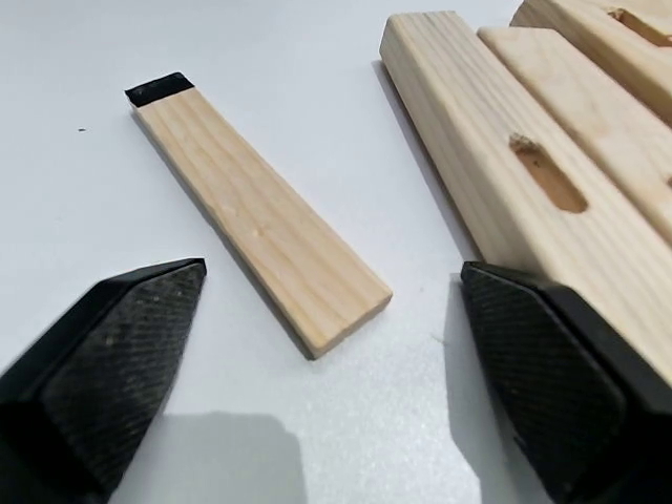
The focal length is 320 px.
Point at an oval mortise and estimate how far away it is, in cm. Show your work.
Location: (549, 177)
Edge pixels: (513, 134), (579, 212)
Size in the image = sqrt((579 - 513)^2 + (212 - 134)^2) = 102 px
Real size: about 3.2 cm
Depth = focal length * real size / size in the image = 320 * 3.2 / 102 = 10.0 cm
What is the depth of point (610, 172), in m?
0.097
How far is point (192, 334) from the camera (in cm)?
9.1
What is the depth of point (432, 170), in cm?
12.9
